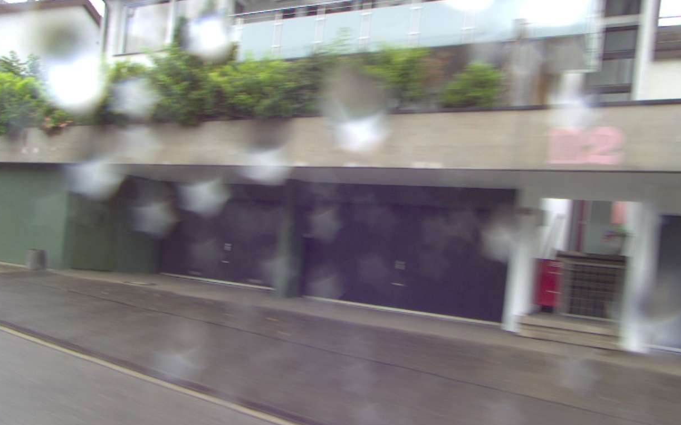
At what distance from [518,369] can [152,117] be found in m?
8.65

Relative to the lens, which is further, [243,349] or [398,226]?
[398,226]

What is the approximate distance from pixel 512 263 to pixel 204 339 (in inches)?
236

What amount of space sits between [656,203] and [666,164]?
1.52 m

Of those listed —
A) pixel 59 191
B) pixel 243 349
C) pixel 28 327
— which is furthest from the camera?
pixel 59 191

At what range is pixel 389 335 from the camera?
8470 mm

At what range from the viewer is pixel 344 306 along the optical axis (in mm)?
11723

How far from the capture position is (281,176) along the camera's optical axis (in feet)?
38.3

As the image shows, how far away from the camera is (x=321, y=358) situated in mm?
6627

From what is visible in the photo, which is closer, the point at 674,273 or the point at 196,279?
the point at 674,273

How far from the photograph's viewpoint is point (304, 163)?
9838mm

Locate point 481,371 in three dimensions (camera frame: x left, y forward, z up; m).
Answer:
(-1.69, 6.44, -1.83)

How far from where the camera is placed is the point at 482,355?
7.43 meters

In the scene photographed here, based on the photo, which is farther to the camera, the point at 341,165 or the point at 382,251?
the point at 382,251

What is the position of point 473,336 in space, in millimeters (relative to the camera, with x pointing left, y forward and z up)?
(-2196, 8915, -1964)

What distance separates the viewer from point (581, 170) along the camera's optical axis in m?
7.63

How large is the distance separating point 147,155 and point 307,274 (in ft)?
13.7

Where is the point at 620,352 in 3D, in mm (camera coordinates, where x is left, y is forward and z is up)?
(-4304, 8283, -2074)

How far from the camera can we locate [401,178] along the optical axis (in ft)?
33.9

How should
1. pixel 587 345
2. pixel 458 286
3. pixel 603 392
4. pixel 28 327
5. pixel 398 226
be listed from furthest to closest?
1. pixel 398 226
2. pixel 458 286
3. pixel 587 345
4. pixel 28 327
5. pixel 603 392

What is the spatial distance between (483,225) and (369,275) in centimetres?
258

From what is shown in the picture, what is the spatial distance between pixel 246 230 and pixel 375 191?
408 centimetres

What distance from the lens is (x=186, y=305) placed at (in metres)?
9.87
